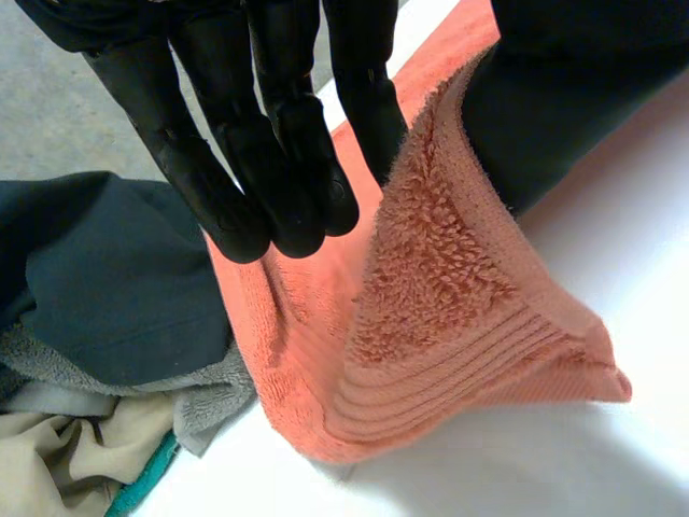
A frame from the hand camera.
**the depth at the grey towel @ (205,400)?**
The grey towel @ (205,400) sits about 10.6 inches away.

**From the camera, how far is the teal strip @ (145,479)?**
Its depth is about 11.1 inches.

**Guess how far the spot at (128,234) is from the lens.**
The camera is 11.3 inches from the spot at (128,234).

**is the spot at (53,265) closer than 5 inches to the camera
Answer yes or no.**
No.

**Estimate the distance between the camera and the spot at (334,484).**
Close to 8.0 inches.

**Which is nearer to the camera, would you say: the spot at (94,266) or the spot at (135,158)?**
The spot at (94,266).

**What's the camera depth reading for the spot at (220,358)?**
10.9 inches, roughly.

